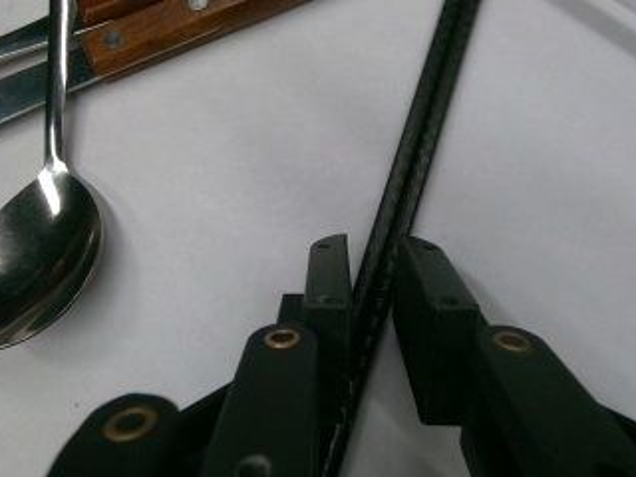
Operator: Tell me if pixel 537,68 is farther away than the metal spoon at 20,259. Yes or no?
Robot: yes
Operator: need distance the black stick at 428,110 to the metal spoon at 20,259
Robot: about 11 cm
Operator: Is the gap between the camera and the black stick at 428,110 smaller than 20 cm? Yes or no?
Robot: yes
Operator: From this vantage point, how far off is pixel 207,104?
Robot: about 13 cm
